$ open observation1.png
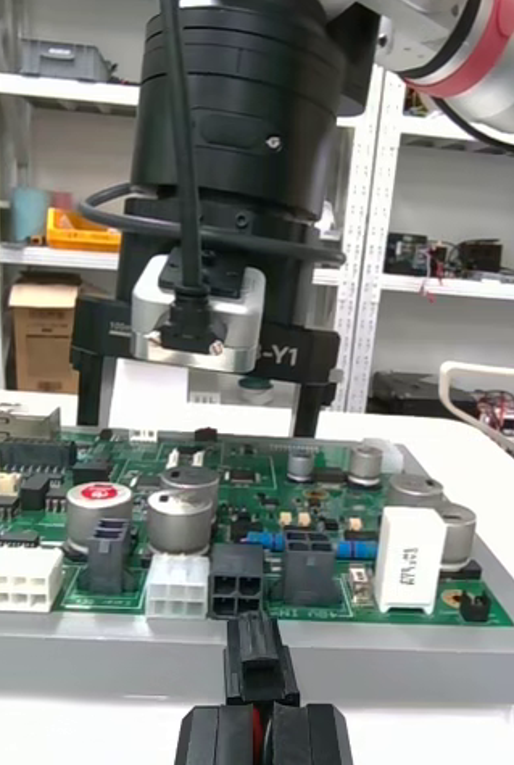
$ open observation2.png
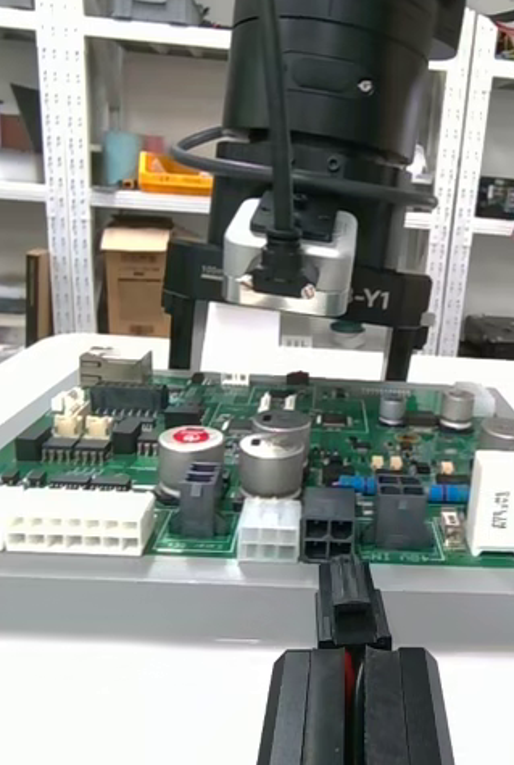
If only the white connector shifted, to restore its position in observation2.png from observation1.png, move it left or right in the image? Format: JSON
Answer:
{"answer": "right"}
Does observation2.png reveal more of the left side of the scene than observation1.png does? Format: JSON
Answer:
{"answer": "yes"}
